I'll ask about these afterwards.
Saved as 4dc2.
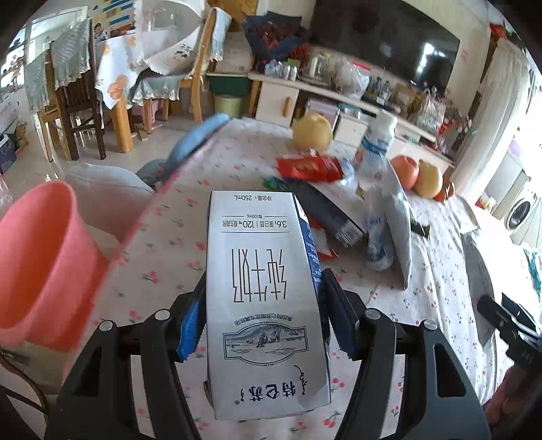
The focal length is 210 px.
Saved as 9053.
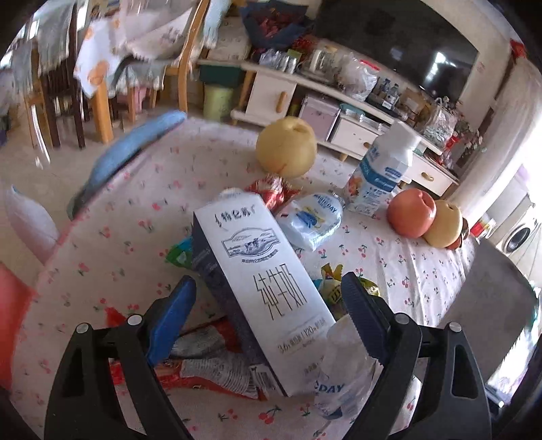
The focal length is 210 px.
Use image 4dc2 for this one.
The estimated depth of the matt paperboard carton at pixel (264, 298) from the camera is 3.6 in.
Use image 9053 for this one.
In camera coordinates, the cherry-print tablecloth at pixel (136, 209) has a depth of 7.3 in.
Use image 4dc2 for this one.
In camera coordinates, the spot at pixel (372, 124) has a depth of 12.8 in.
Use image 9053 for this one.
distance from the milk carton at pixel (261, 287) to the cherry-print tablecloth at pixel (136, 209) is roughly 6.3 in
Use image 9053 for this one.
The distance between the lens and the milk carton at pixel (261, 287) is 4.4 in.
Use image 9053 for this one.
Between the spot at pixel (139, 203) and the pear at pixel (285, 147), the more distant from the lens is the pear at pixel (285, 147).
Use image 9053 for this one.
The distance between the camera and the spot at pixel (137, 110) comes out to 44.4 in.
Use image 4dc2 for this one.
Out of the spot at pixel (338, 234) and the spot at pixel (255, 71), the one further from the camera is the spot at pixel (255, 71).
